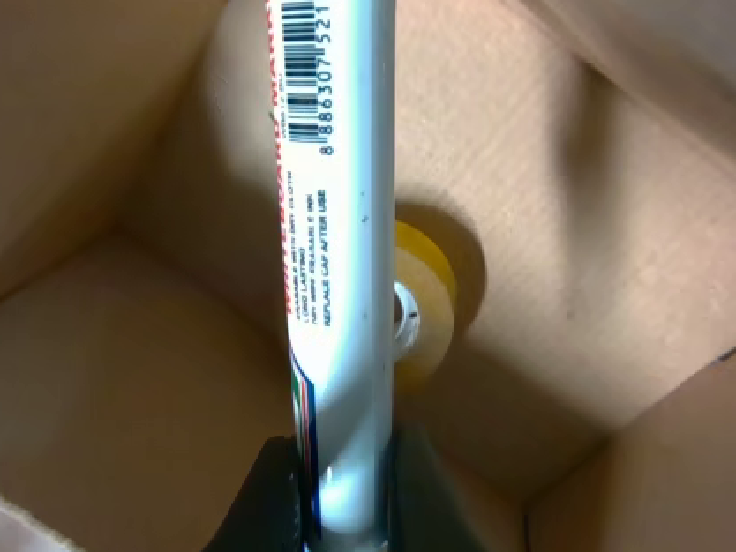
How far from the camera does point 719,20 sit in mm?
140

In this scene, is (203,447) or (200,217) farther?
(200,217)

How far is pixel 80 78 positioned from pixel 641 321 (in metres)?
0.168

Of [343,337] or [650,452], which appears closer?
[343,337]

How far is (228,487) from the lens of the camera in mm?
156

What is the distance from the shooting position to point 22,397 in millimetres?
136

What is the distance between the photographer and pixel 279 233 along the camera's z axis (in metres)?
0.188

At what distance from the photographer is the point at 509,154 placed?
0.542 feet

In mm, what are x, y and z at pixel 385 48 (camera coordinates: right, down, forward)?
(2, -26, 64)

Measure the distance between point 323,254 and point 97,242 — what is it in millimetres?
144

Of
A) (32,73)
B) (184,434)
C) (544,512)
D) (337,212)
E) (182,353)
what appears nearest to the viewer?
(337,212)

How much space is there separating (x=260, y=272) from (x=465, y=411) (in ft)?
0.288

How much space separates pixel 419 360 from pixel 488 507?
7.0 cm

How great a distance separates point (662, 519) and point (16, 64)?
0.189 metres

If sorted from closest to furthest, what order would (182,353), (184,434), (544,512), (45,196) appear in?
1. (45,196)
2. (184,434)
3. (182,353)
4. (544,512)

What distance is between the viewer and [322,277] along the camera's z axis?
0.070 metres

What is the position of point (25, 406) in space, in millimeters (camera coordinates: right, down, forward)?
(-84, 32, 135)

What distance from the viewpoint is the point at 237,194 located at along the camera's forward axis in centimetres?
18.4

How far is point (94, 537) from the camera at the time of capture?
0.125 m

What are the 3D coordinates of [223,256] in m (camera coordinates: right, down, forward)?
(-0.050, -0.007, 0.195)

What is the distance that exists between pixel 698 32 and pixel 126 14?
0.134 m

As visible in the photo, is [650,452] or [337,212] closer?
[337,212]

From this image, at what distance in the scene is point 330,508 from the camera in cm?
8.1
